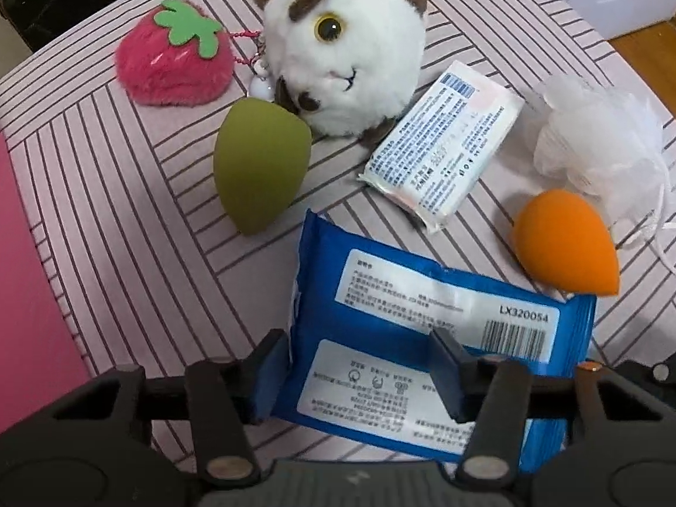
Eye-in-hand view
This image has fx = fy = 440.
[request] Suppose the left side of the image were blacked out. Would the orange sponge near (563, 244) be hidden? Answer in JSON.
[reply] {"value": "no"}
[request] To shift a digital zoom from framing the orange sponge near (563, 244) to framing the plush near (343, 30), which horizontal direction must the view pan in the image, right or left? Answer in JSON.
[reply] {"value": "left"}
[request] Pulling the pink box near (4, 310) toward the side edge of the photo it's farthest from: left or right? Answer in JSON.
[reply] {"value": "right"}
